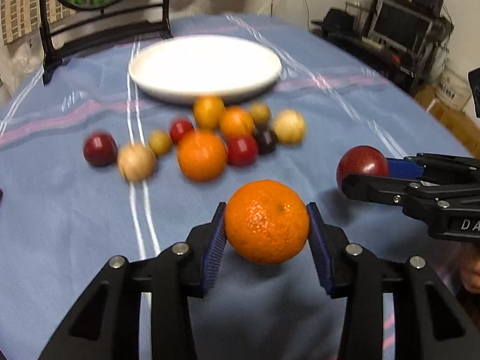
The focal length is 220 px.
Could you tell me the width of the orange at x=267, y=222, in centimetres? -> 4.1 centimetres
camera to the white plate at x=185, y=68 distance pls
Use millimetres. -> 352 millimetres
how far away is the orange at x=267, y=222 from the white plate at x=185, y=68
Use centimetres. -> 34.4 centimetres
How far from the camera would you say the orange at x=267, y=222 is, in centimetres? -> 9.4 centimetres
